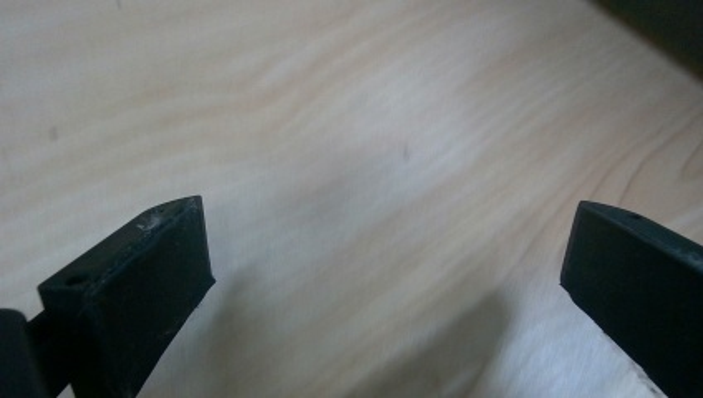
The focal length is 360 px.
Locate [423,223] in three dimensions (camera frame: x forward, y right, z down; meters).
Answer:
(0.118, 0.024, 0.008)

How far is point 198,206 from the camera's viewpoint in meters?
0.081

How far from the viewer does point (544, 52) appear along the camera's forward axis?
158mm

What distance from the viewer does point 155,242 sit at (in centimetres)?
6.7

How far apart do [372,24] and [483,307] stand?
4.93 inches

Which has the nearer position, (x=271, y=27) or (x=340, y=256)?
(x=340, y=256)

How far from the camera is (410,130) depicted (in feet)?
0.440

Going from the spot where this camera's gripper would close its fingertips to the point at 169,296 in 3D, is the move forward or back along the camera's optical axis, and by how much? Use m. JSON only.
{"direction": "back", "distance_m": 0.042}

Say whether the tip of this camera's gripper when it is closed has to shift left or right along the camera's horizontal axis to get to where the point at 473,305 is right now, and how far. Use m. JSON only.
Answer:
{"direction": "right", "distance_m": 0.027}

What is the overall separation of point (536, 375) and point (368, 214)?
66 mm

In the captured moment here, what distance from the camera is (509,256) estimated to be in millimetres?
115

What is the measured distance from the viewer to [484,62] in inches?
6.01

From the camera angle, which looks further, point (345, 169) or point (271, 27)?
point (271, 27)

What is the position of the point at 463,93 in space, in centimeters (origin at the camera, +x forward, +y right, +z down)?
(14.4, 4.5, -4.2)

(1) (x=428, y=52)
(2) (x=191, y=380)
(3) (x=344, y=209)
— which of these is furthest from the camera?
(1) (x=428, y=52)

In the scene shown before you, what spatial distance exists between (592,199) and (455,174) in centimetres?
4.9

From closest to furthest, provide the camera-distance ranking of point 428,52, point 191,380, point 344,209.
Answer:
point 191,380
point 344,209
point 428,52

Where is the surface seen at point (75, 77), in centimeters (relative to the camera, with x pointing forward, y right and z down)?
(13.6, -10.5, -4.7)

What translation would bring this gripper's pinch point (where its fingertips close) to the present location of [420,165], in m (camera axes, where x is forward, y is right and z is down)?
(0.014, 0.015, -0.020)

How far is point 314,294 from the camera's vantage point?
10.6 cm

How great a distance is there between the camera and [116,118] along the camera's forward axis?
0.129 metres

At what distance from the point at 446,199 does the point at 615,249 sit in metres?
0.056

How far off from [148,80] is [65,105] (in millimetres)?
29

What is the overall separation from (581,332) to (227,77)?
149mm

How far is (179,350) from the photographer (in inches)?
3.83

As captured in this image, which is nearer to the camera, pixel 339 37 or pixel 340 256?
pixel 340 256

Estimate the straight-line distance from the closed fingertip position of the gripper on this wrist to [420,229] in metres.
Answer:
0.013
